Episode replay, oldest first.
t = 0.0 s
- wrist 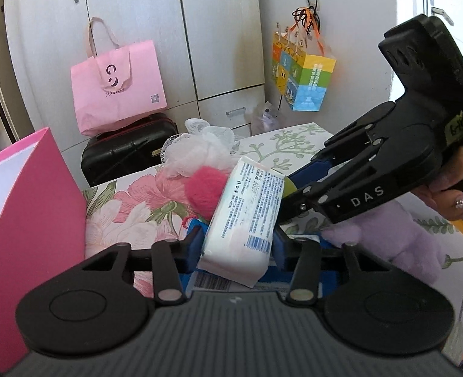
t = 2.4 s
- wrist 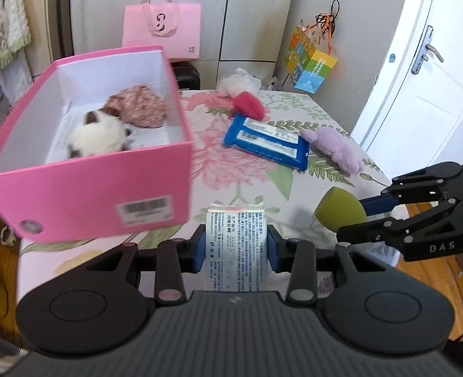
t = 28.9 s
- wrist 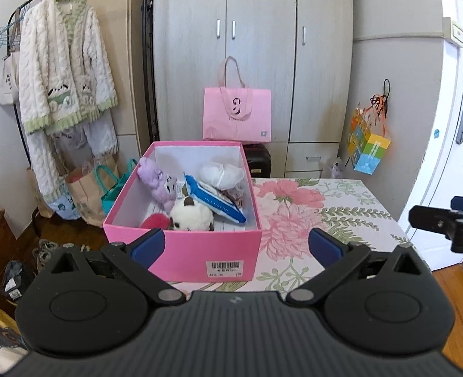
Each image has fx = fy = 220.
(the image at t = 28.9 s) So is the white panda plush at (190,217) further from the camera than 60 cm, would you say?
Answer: no
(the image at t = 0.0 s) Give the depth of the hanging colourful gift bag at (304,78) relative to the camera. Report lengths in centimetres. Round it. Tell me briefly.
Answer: Somewhere near 57 cm.
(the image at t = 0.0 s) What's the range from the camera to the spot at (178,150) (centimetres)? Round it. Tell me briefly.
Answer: 24 cm, roughly.
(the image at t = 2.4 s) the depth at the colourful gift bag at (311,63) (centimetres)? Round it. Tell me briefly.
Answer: 71 cm or so.
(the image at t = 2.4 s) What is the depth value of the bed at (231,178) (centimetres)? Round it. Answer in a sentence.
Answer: The camera is 29 cm from the bed at (231,178).
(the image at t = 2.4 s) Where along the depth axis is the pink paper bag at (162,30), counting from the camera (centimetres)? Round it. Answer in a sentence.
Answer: It's roughly 69 cm from the lens.
